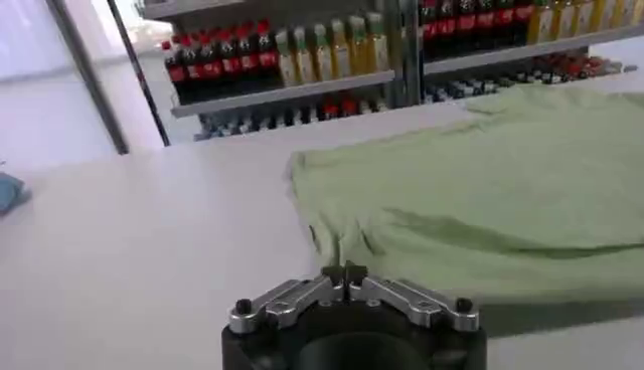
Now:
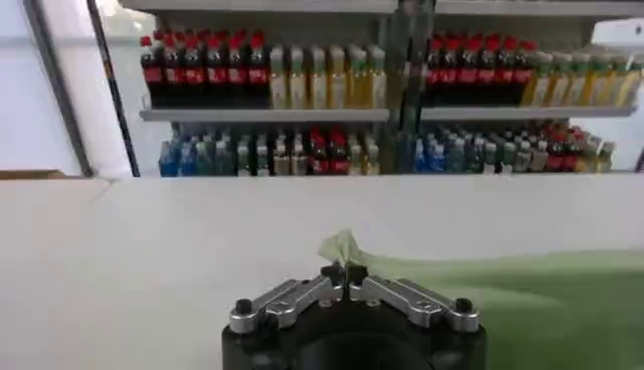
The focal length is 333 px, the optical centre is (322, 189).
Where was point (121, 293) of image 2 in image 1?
[173, 207]
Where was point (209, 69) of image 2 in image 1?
[224, 61]
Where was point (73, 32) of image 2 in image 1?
[106, 53]
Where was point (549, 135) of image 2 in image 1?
[563, 69]
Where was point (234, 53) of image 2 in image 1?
[244, 42]
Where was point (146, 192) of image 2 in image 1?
[183, 152]
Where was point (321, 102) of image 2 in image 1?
[328, 73]
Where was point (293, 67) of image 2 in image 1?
[298, 46]
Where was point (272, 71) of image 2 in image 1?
[279, 53]
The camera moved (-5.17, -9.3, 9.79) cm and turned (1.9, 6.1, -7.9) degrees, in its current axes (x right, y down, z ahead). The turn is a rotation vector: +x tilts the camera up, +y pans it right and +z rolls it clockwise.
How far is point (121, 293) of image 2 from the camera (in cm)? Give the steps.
Match in image 1: (173, 207)
Lens distortion: small
Without the rotation = (173, 207) rotated by (-1.9, -6.1, 7.9) degrees = (126, 195)
Disparity in y = 195 - 293 = -98 px
Pixels from centre = 195 - 189 = 6 px
Depth = (focal length * move down - pixels from centre * move ahead) / disparity = (333 * (-9.3) - 6 * 9.79) / (-98) = (-3096.9 - 58.74) / (-98) = -3155.64 / (-98) = 32.2 cm
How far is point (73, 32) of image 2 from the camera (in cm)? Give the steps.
Match in image 1: (106, 53)
Lens distortion: small
Without the rotation = (106, 53) rotated by (-1.9, -6.1, 7.9) degrees = (78, 23)
Disparity in y = 23 - 32 = -9 px, too small to triangulate
Estimated depth ~ 160.0 cm
